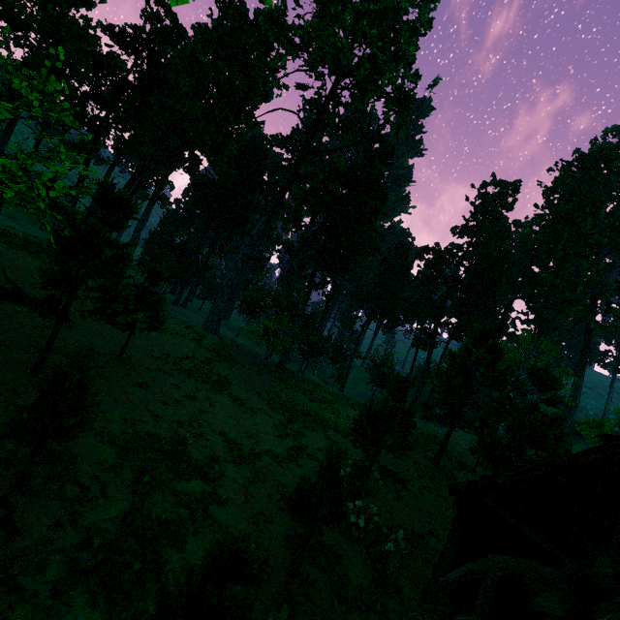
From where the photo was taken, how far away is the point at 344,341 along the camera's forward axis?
44.1 m

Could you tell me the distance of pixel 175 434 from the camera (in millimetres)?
13242

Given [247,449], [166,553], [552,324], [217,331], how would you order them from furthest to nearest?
1. [552,324]
2. [217,331]
3. [247,449]
4. [166,553]

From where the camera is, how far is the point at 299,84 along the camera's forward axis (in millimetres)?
33500

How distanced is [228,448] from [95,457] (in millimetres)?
5393

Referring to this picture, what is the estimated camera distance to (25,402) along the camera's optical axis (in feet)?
36.5

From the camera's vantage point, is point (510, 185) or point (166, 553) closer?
point (166, 553)

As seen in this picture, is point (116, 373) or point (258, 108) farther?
point (258, 108)

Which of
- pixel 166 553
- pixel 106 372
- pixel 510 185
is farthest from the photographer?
pixel 510 185

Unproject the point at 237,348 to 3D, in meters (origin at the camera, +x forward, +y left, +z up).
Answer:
(31.03, 7.22, -3.83)

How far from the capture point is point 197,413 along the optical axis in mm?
16094

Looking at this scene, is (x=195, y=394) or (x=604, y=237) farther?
(x=604, y=237)

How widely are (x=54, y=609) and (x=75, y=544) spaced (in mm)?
1457

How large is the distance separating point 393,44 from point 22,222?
48747 millimetres

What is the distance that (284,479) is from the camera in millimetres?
13469

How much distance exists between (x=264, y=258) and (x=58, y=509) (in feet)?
201

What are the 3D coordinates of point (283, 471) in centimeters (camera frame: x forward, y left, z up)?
(1409, 121, -733)

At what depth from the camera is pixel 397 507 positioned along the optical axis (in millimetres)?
15094

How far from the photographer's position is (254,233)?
34.0 meters

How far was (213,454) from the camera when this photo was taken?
13.0 meters

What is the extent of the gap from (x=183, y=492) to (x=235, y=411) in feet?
28.0

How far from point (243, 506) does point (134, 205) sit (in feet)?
42.1

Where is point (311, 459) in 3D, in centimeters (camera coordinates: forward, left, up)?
(1638, -8, -791)
